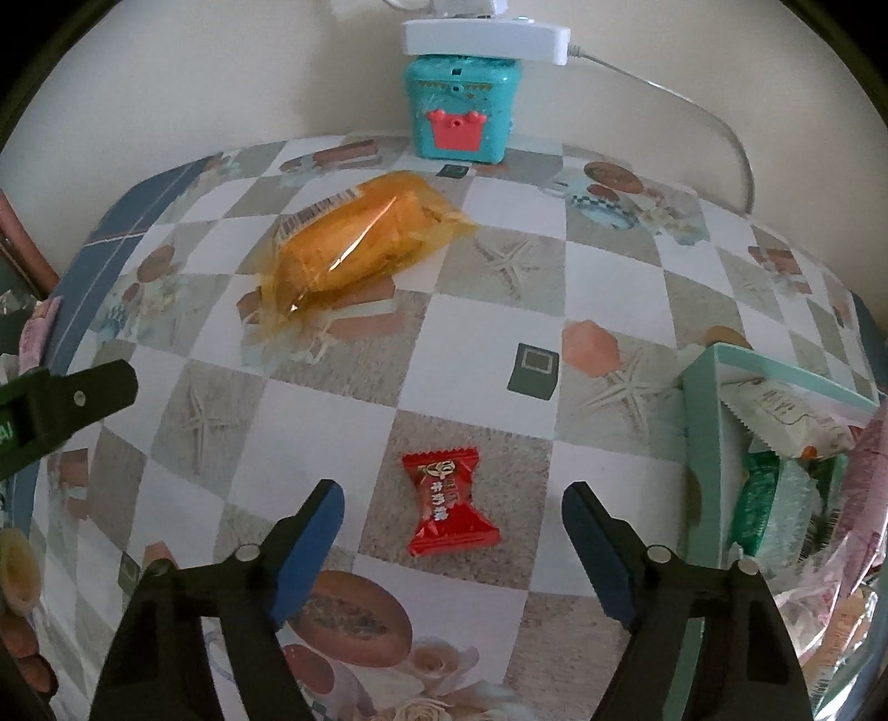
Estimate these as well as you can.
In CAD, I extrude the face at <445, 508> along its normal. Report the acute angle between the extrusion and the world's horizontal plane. 86°
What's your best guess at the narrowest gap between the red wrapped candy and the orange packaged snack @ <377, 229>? 0.076m
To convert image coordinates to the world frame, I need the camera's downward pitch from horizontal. 61°
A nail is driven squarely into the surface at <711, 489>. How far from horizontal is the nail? 9°
